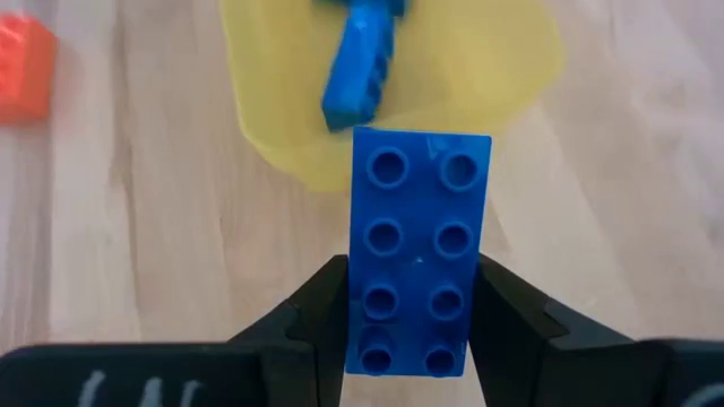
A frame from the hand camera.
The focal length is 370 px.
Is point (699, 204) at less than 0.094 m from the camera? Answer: No.
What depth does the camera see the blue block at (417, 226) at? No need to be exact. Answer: 0.08 m.
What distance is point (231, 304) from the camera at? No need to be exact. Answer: 0.18 m.
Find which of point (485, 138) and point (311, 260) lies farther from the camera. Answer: Point (311, 260).
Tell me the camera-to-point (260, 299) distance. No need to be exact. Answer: 0.18 m.
